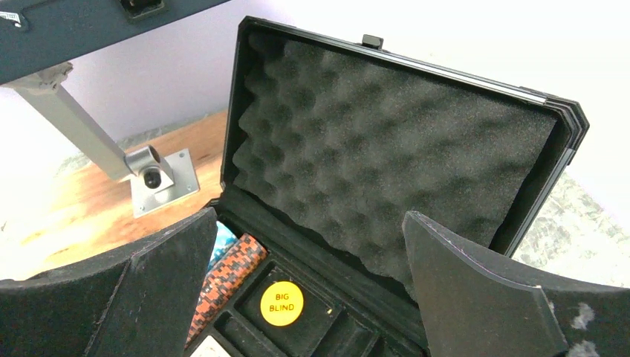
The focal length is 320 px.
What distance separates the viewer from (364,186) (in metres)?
0.315

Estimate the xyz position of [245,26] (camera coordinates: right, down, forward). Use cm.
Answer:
(-7.9, -15.7, 33.6)

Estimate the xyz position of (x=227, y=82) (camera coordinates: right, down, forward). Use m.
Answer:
(-0.169, -0.172, 0.584)

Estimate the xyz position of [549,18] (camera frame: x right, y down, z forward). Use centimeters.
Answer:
(28.3, -19.6, 39.5)

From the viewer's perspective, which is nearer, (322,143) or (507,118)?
(507,118)

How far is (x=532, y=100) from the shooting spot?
0.209m

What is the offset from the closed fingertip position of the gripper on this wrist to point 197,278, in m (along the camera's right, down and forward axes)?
(-0.043, 0.022, -0.022)

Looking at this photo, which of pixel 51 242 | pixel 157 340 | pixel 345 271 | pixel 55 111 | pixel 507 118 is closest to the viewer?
pixel 157 340

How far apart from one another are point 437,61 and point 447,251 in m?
0.600

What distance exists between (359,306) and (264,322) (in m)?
0.111

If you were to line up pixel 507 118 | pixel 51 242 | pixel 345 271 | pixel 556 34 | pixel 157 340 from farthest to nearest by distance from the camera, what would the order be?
1. pixel 51 242
2. pixel 556 34
3. pixel 345 271
4. pixel 507 118
5. pixel 157 340

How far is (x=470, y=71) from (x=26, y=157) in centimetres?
82.7

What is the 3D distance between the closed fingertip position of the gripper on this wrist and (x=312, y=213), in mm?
213

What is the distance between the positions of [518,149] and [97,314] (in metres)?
0.254

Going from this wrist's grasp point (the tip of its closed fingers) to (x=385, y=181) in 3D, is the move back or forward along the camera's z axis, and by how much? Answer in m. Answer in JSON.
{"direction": "forward", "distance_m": 0.151}

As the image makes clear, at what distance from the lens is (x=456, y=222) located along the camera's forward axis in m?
0.271

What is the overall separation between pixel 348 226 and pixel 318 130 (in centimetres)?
10.4

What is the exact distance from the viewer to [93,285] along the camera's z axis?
0.070 metres

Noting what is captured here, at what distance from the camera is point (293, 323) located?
1.155 ft

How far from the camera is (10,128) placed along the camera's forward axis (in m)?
0.537

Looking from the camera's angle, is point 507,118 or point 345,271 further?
point 345,271

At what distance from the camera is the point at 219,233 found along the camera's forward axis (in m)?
0.394

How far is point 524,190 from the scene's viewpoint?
234mm

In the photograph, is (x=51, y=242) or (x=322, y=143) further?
(x=51, y=242)

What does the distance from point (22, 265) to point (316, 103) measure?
1.558 feet

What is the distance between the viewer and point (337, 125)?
1.049 feet

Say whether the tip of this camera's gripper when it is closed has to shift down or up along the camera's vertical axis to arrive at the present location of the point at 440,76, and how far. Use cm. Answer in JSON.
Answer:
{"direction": "up", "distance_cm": 9.6}
